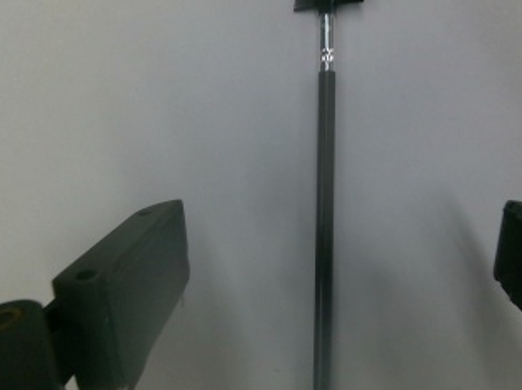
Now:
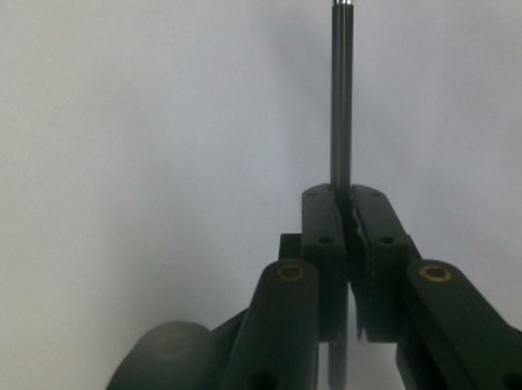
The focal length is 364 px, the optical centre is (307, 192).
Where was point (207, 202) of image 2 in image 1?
[211, 152]
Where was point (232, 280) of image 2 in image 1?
[236, 245]
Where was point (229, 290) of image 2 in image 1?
[232, 256]
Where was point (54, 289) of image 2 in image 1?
[36, 237]
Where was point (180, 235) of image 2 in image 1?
[179, 189]
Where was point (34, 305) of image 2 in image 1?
[15, 253]
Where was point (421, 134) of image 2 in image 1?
[478, 87]
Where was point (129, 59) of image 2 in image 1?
out of view
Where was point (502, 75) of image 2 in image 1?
out of view
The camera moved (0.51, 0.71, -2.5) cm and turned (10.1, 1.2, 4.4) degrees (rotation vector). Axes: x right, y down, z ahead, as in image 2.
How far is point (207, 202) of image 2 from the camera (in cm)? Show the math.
Match in image 1: (211, 152)
Lens distortion: small
Corrected for the turn = (211, 152) rotated by (-10.1, -1.2, -4.4) degrees = (203, 224)
Shift in y = 224 - 202 = 22 px
Pixels from centre = 224 - 192 = 32 px
Depth = (focal length · move down - pixels from centre · move ahead) / shift = (364 · 0.71 - 32 · (-2.5)) / 22 = (258.44 - (-80)) / 22 = 338.44 / 22 = 15.4 cm
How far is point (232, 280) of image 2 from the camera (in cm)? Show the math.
Match in image 1: (236, 245)
Lens distortion: small
Corrected for the turn = (236, 245) rotated by (-10.1, -1.2, -4.4) degrees = (232, 319)
Shift in y = 319 - 280 = 39 px
Pixels from centre = 319 - 192 = 127 px
Depth = (focal length · move down - pixels from centre · move ahead) / shift = (364 · 0.71 - 127 · (-2.5)) / 39 = (258.44 - (-317.5)) / 39 = 575.94 / 39 = 14.8 cm
